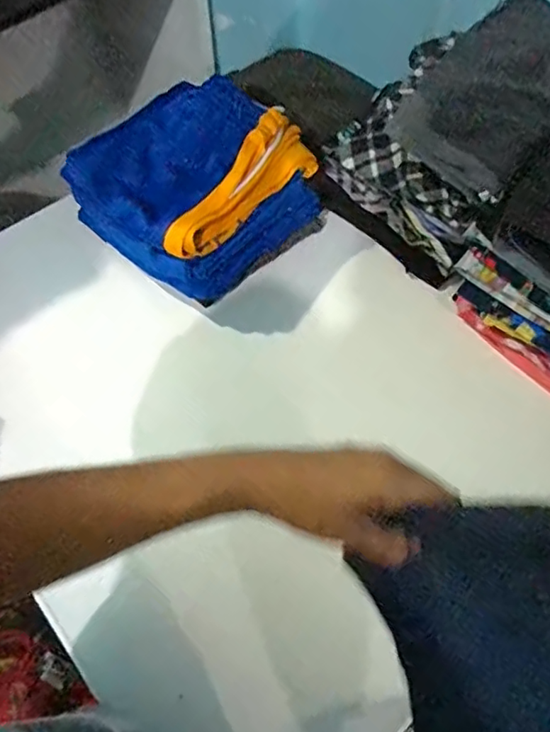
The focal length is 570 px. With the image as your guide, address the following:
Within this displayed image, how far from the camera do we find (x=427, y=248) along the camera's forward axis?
749mm

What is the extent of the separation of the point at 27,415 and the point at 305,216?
42.8cm

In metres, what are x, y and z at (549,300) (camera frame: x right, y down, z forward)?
(0.289, -0.069, 0.600)

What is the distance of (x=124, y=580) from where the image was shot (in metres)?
0.56

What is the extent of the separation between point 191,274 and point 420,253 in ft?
1.01

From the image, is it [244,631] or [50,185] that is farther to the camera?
[50,185]

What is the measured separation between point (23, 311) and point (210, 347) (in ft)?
0.98

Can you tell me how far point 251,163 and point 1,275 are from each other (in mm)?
391

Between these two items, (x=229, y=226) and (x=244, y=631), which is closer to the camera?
(x=244, y=631)

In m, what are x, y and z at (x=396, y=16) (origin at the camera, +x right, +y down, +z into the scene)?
(0.166, -0.476, 0.776)

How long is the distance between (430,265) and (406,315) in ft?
0.25

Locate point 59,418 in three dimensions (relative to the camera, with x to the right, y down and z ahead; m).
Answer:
(-0.251, 0.061, 0.663)

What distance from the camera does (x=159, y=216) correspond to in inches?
26.28

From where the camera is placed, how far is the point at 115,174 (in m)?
0.69

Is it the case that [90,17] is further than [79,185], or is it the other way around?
[90,17]

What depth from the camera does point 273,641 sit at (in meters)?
0.55

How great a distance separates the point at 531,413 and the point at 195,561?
47.8cm

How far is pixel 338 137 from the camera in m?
0.76

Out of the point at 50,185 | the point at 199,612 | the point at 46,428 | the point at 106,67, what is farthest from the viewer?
the point at 50,185

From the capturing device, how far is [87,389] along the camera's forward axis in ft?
2.22

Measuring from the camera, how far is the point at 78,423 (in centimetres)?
66.3

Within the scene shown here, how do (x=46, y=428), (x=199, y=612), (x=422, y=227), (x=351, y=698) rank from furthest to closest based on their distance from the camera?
(x=422, y=227), (x=46, y=428), (x=199, y=612), (x=351, y=698)

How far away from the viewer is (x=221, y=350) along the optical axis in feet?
2.37
